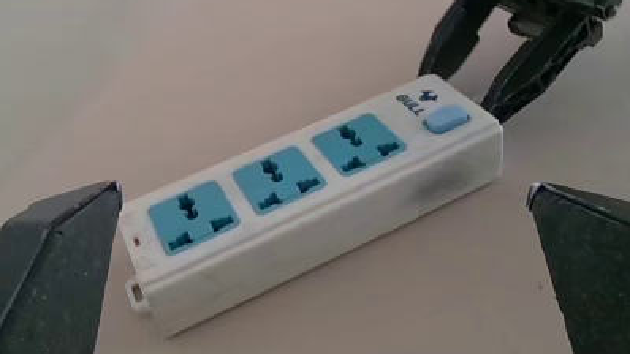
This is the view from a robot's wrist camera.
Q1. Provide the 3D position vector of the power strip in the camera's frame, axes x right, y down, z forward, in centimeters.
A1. [-2.0, 3.5, 26.3]

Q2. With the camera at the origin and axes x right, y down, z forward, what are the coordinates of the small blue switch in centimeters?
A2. [8.9, -1.9, 29.2]

